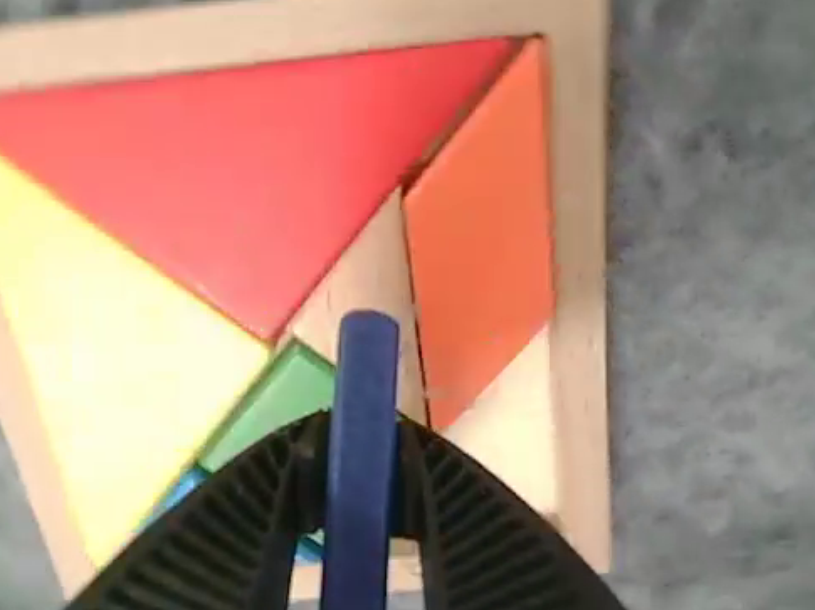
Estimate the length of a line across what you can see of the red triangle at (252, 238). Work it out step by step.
Real size: about 4.9 cm
Opposite edges: (233, 69), (263, 337)
Size in pixels = sqrt((263 - 233)^2 + (337 - 69)^2) = 270 px
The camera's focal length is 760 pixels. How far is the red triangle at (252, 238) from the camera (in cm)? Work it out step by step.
Distance from the camera = focal length * real size / size in pixels = 760 * 4.9 / 270 = 13.8 cm
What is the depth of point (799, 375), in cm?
15.4
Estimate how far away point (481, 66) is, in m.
0.13
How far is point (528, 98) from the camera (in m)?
0.13
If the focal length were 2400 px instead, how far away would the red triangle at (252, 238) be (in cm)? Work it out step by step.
Distance from the camera = focal length * real size / size in pixels = 2400 * 4.9 / 270 = 43.6 cm
